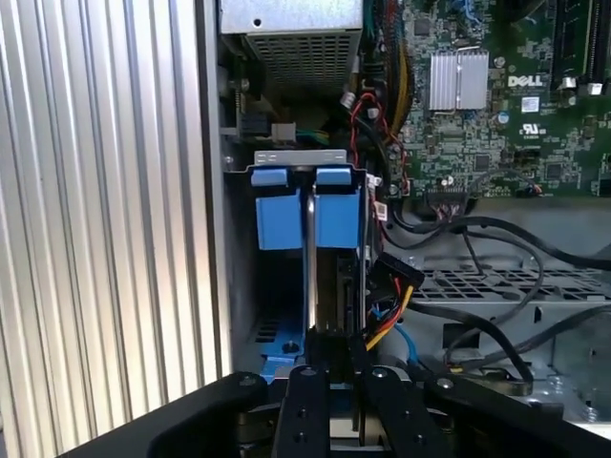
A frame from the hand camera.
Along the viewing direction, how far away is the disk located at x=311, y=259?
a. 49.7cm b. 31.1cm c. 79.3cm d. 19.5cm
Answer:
d. 19.5cm
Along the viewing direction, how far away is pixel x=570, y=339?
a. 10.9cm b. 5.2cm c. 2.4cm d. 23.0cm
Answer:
d. 23.0cm
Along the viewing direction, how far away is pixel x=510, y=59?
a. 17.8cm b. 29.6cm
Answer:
b. 29.6cm
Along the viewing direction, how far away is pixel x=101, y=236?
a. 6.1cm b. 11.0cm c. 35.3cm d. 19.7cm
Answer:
c. 35.3cm
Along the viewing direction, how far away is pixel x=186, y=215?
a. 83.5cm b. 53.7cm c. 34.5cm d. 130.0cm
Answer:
c. 34.5cm
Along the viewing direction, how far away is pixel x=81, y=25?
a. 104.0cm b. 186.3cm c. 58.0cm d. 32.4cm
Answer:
d. 32.4cm
